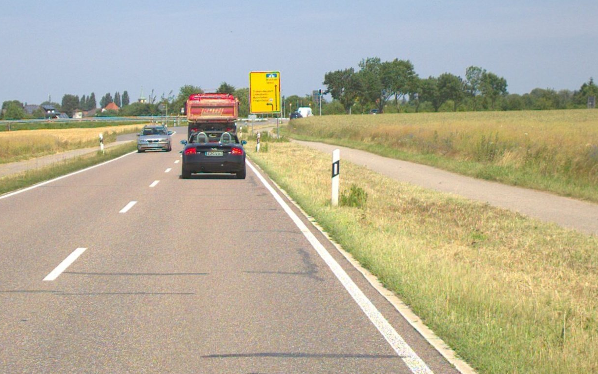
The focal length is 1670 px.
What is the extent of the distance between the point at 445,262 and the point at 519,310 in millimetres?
4016

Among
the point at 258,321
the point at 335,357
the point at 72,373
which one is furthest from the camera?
the point at 258,321

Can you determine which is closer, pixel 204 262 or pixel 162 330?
pixel 162 330

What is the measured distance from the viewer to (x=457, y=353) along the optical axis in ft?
36.6

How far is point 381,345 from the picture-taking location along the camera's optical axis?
1158 centimetres

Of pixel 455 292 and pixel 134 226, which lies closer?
pixel 455 292

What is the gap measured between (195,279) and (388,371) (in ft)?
19.6

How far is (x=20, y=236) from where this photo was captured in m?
21.9

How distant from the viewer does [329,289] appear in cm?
1538

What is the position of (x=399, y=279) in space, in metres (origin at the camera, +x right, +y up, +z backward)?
(0.95, -0.87, -16.02)

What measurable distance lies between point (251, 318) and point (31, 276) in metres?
4.01

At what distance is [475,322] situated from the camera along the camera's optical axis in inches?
491

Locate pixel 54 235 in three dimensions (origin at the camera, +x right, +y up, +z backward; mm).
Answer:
(-3225, -642, -22006)

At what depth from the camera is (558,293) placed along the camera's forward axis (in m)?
14.8

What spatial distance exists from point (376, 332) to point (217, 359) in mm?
1791

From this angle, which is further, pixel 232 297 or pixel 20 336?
pixel 232 297

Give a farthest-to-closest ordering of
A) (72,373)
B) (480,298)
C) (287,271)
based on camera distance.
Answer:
1. (287,271)
2. (480,298)
3. (72,373)

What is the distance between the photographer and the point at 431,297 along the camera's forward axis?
14084 millimetres

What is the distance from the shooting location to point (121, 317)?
513 inches

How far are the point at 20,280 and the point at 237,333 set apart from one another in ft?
14.0

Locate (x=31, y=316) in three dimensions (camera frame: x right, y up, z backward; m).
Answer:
(-2.08, -1.01, -13.00)

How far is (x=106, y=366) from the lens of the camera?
34.3 ft

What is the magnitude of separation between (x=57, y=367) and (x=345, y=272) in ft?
24.1
